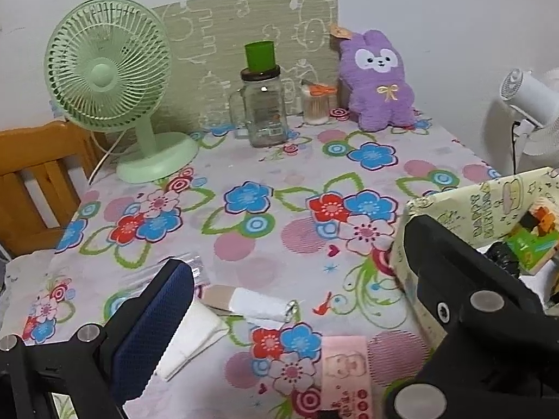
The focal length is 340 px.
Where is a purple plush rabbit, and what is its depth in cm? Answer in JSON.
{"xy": [378, 87], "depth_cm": 62.8}
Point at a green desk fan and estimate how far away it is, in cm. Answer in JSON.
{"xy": [110, 76], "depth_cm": 38.8}
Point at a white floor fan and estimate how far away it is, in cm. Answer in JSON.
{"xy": [552, 114], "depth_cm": 70.3}
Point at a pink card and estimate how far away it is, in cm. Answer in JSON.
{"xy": [346, 383], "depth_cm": 23.1}
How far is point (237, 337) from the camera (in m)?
0.280
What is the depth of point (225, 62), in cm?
65.1
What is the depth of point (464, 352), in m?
0.048
